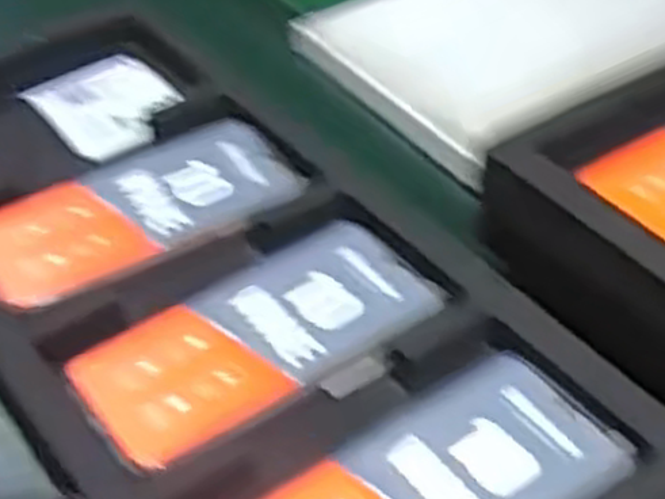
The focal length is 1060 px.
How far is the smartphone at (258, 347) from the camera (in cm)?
50.8
